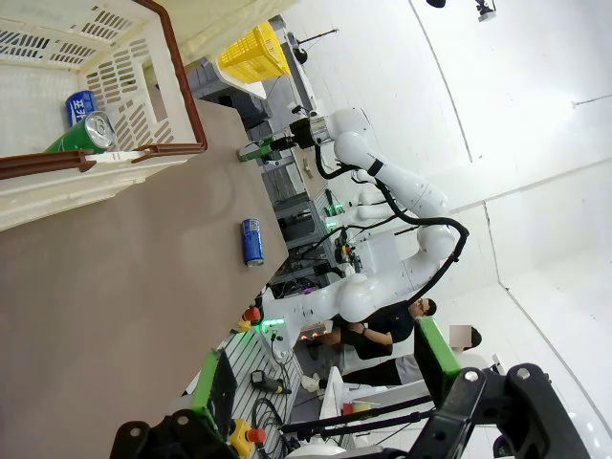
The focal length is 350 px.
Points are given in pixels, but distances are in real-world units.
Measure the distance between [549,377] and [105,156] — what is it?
143.43 inches

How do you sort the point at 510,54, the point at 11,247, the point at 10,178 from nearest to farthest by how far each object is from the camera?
the point at 10,178 < the point at 11,247 < the point at 510,54

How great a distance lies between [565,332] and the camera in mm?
2979

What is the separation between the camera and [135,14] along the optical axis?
39.6cm

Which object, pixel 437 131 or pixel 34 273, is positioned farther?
pixel 437 131

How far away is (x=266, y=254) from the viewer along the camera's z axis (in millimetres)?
1116

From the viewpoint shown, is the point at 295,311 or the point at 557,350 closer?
the point at 295,311

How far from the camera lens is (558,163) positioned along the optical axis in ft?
13.03

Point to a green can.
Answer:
(81, 135)

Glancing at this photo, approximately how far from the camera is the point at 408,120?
4369 mm

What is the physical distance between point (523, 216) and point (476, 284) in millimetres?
1236

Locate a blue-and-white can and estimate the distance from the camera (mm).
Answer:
(251, 240), 967 mm

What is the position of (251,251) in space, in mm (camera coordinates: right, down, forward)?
(-152, 47, 953)

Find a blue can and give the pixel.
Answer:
(81, 104)

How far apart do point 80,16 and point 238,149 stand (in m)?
0.82

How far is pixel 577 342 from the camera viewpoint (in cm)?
272.9

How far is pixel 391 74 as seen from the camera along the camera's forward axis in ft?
13.86

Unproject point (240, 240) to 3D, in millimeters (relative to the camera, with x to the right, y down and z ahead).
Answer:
(-187, 15, 966)

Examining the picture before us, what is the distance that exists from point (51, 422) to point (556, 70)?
5.62m

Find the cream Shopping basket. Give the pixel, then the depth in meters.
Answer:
(181,97), 0.449 meters

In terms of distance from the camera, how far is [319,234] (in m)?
2.80
